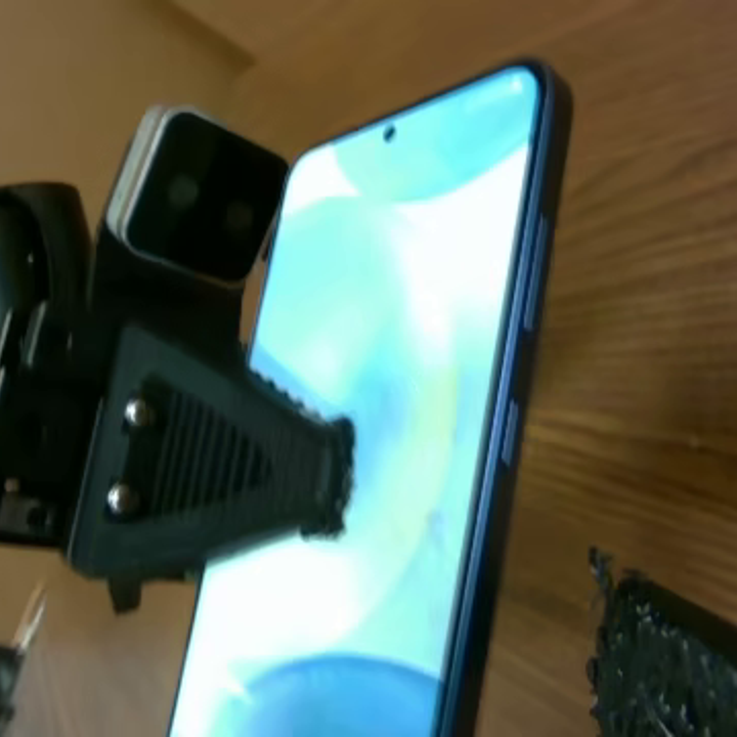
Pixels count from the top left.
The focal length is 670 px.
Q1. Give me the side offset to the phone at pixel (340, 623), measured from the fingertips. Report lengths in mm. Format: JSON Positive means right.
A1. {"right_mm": 9}

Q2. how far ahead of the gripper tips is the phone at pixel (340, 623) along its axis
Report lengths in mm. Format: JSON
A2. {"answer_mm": 11}

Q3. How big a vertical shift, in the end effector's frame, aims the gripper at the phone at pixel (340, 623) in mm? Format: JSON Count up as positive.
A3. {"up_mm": -14}

